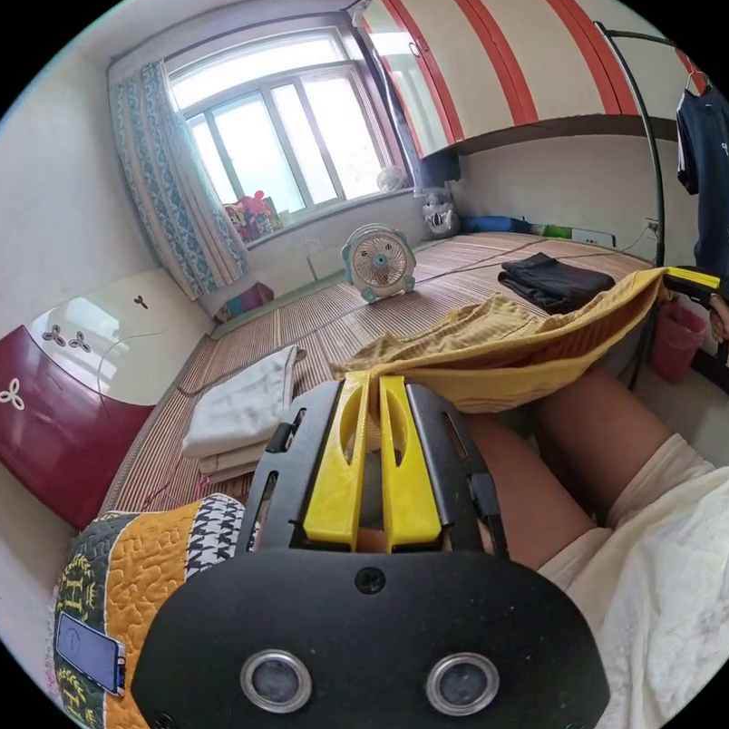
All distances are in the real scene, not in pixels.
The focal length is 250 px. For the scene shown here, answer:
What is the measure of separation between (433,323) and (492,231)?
1.443 m

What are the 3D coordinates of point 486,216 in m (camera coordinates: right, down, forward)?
(0.959, -1.213, 1.737)

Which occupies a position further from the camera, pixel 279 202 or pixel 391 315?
pixel 279 202

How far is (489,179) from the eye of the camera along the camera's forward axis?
5.263 feet

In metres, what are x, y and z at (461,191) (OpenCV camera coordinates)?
(0.843, -1.560, 1.906)

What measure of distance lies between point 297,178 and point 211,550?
2.488m

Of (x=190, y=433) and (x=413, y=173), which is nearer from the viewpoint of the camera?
(x=190, y=433)

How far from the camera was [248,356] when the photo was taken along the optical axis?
1.150 meters

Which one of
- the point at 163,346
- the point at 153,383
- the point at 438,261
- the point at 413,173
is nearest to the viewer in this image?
the point at 153,383

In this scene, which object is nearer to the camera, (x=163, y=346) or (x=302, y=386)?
(x=302, y=386)

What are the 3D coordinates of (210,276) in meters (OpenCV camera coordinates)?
(-1.170, -0.691, 1.705)

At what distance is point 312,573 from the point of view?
0.144 feet

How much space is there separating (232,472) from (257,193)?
216.4 centimetres

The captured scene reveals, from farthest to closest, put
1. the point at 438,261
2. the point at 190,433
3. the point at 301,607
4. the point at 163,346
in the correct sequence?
the point at 438,261, the point at 163,346, the point at 190,433, the point at 301,607

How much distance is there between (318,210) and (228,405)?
1.951 metres

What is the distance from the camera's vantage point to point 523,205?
4.835 feet

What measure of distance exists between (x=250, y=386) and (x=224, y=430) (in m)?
0.179

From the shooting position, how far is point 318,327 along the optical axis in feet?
3.664

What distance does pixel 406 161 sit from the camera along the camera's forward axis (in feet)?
5.961

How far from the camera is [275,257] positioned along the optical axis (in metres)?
1.888

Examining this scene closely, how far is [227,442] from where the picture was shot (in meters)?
0.494

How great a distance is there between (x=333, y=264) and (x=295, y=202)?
67.6 cm

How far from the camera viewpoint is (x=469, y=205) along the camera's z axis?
1.922 metres
